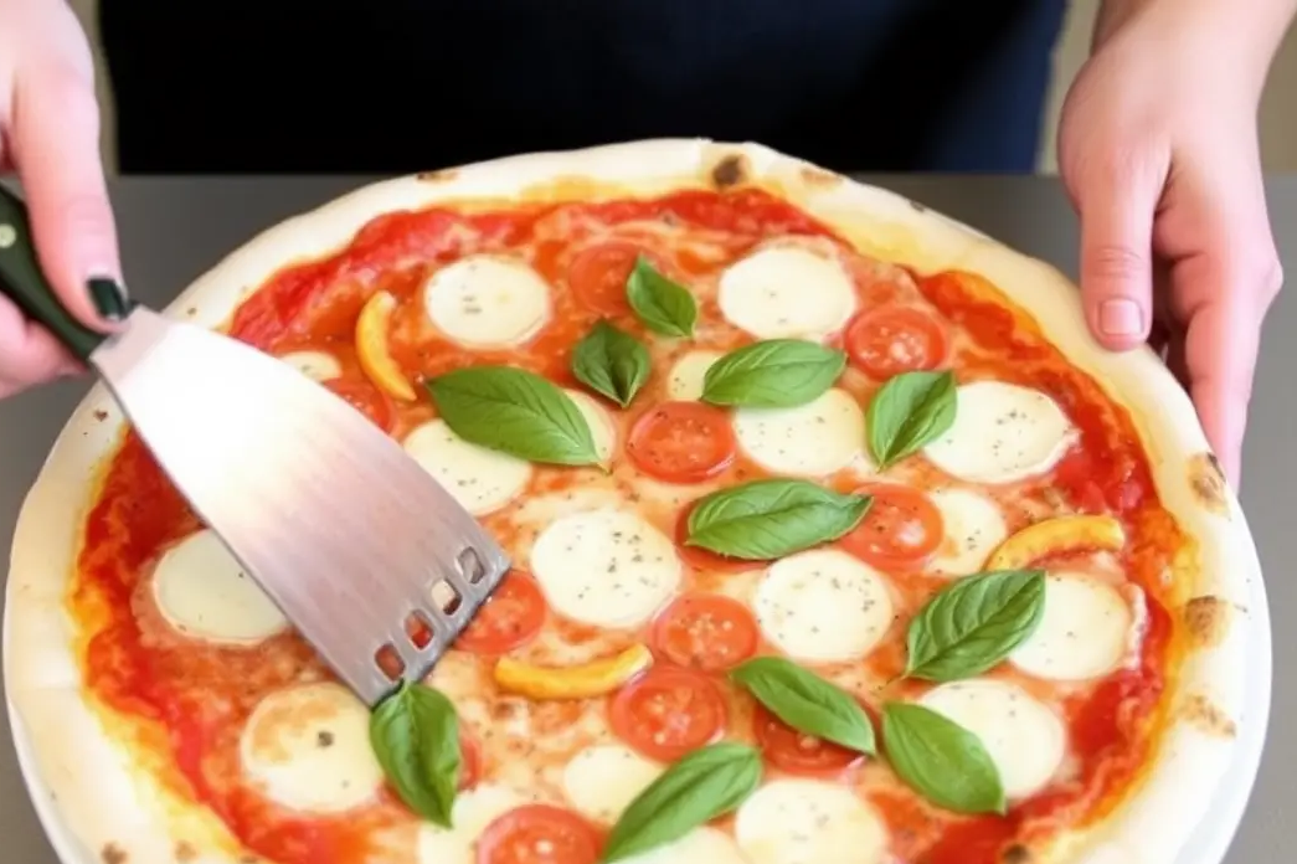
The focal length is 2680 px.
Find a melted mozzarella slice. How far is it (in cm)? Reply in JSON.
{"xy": [814, 839], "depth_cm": 69.1}
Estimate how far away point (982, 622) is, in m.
0.724
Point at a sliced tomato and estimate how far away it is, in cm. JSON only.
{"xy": [536, 859], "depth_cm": 68.8}
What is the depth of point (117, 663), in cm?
72.7
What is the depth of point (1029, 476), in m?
0.775
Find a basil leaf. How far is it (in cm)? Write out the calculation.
Position in the image: (772, 518)
Edges: (688, 525), (870, 507)
Apparent size = √((870 − 688)² + (525 − 507)²) = 183 px
True size ≈ 5.1 cm
Depth = focal length × true size / apparent size = 2680 × 5.1 / 183 = 74.7 cm
